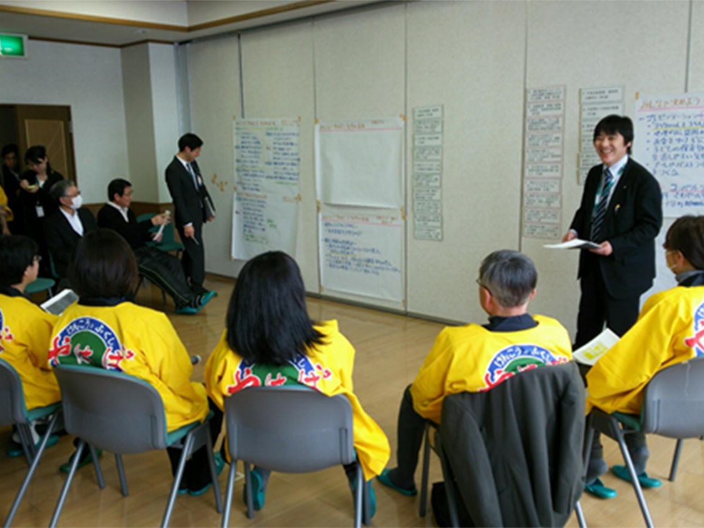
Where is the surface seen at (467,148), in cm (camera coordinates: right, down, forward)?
(82, -82, 481)

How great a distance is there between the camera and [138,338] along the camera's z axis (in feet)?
7.37

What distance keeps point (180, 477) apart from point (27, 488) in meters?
0.99

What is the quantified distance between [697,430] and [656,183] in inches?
57.0

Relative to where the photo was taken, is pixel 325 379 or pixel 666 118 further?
pixel 666 118

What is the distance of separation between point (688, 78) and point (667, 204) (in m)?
0.70

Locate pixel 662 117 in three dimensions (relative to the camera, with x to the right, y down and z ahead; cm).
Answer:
(176, -83, 388)

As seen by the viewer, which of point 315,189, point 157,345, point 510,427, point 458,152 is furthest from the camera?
point 315,189

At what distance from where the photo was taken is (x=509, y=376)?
1861mm

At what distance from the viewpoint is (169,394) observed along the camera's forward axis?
2278 mm

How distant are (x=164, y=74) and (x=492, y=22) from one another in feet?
12.6

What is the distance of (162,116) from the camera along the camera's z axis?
7.05 meters

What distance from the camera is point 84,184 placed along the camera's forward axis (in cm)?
723

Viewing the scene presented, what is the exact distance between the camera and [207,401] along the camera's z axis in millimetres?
2456

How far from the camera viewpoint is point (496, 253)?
206 cm

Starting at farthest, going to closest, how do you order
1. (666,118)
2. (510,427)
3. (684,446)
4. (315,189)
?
(315,189) > (666,118) > (684,446) > (510,427)

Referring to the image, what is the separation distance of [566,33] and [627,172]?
50.7 inches

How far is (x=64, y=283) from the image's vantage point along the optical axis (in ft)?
16.6

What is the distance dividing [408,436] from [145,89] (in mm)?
5736

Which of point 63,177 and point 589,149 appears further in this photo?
point 63,177

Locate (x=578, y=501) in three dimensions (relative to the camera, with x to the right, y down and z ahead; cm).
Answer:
(70, 74, 212)

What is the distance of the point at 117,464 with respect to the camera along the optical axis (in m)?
2.73
